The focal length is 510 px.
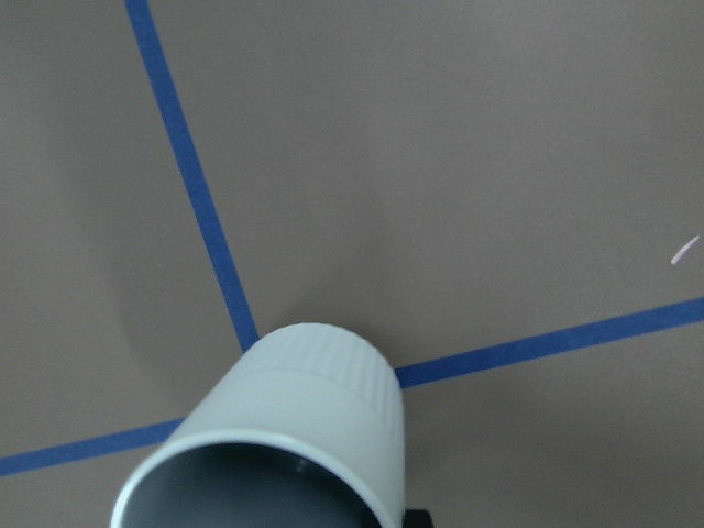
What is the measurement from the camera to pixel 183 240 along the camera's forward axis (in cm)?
23.3

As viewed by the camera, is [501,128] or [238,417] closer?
[238,417]

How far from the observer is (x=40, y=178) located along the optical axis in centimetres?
23.8

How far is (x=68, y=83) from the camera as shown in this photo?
9.01 inches

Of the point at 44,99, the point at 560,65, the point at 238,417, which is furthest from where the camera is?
the point at 44,99

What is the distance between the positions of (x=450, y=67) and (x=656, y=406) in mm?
168

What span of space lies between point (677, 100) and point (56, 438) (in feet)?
1.060

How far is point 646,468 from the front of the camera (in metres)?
0.222

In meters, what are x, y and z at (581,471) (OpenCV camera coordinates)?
(0.102, 0.093, 0.226)

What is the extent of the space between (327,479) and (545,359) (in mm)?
106

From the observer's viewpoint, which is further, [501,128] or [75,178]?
[75,178]

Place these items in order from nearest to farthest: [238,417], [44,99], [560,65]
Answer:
[238,417] → [560,65] → [44,99]

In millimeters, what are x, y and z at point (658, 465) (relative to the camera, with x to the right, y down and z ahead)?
(133, 89, 222)

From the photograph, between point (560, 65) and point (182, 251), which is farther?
point (182, 251)

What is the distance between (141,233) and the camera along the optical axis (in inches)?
9.27

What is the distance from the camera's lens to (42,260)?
9.61 inches

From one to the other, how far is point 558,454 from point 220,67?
0.740ft

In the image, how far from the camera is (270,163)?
0.223 metres

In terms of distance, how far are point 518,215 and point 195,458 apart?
0.508 ft

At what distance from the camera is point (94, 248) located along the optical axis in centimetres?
24.0

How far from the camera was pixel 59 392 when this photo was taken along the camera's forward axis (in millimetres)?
254

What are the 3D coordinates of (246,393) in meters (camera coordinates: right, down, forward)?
(-0.031, 0.038, 0.147)

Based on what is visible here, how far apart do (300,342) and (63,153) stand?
0.149 m
